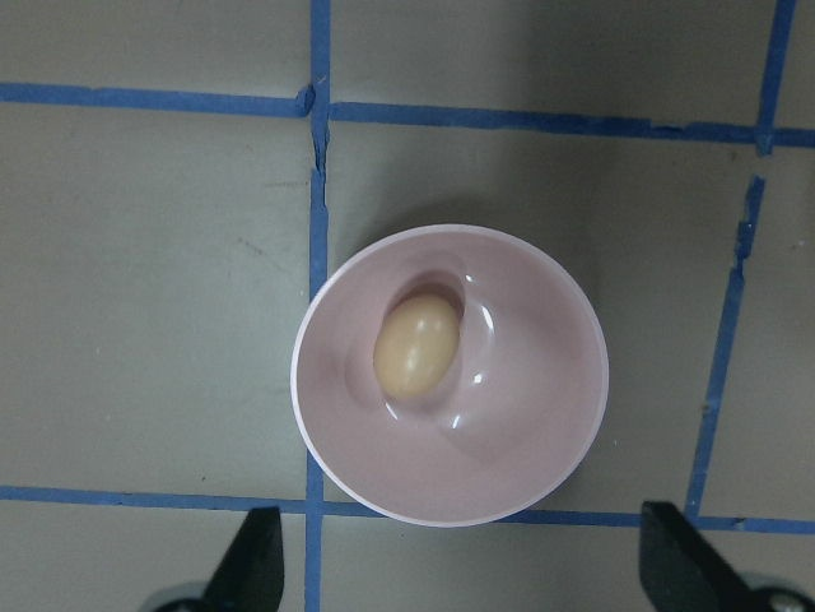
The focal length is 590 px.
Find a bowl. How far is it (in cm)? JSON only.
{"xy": [465, 453], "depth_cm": 33.0}
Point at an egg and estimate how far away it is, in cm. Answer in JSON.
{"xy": [417, 341], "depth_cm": 31.2}
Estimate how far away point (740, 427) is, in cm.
36.3
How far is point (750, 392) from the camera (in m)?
0.357
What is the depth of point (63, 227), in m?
0.326
